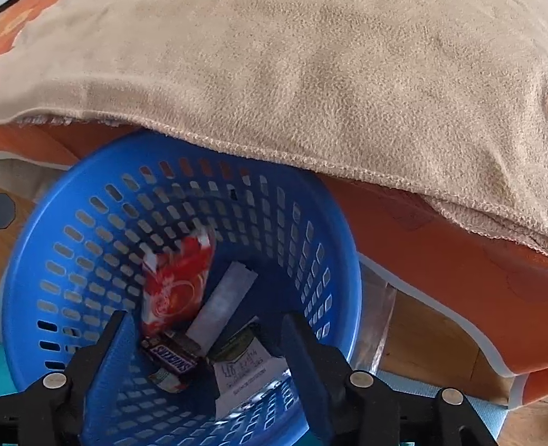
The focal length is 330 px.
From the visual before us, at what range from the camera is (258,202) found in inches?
10.69

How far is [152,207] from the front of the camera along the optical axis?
29.0cm

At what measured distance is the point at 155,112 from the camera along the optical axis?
0.15 metres

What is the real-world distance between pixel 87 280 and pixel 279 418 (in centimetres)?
21.6

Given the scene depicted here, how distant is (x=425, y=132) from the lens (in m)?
0.14

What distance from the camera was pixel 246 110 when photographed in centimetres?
15.2

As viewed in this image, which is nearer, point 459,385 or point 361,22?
point 361,22

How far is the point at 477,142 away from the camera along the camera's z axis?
5.38 inches

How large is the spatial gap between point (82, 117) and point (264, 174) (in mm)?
128

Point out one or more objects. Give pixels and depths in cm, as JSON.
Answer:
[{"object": "beige blanket", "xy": [294, 57], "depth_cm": 16.5}]

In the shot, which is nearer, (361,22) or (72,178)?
(361,22)

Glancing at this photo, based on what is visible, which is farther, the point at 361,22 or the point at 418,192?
the point at 361,22

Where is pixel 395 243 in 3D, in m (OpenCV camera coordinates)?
(0.094, 0.015, 0.235)

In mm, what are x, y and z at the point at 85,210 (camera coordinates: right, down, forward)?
(-156, -11, 238)

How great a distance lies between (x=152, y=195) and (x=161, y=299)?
0.430 ft

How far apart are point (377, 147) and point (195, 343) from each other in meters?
0.32

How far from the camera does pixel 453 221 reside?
129 millimetres

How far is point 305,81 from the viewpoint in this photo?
6.18 inches
